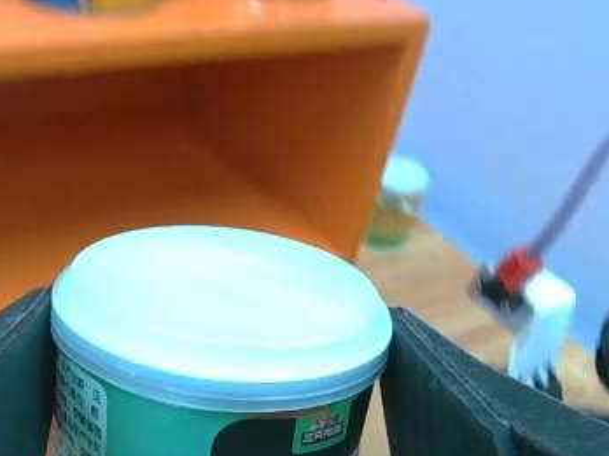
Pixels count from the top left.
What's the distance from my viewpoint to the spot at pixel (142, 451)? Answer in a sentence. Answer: From the viewpoint of this photo, the spot at pixel (142, 451) is 4.4 inches away.
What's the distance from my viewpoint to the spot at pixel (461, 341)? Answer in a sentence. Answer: From the viewpoint of this photo, the spot at pixel (461, 341) is 27.3 inches away.
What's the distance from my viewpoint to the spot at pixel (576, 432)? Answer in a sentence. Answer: From the viewpoint of this photo, the spot at pixel (576, 432) is 3.3 inches away.
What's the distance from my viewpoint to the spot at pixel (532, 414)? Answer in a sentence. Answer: From the viewpoint of this photo, the spot at pixel (532, 414) is 3.6 inches away.
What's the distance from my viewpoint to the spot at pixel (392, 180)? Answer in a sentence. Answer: From the viewpoint of this photo, the spot at pixel (392, 180) is 29.7 inches away.
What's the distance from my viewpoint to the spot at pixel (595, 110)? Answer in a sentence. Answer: From the viewpoint of this photo, the spot at pixel (595, 110) is 28.9 inches away.
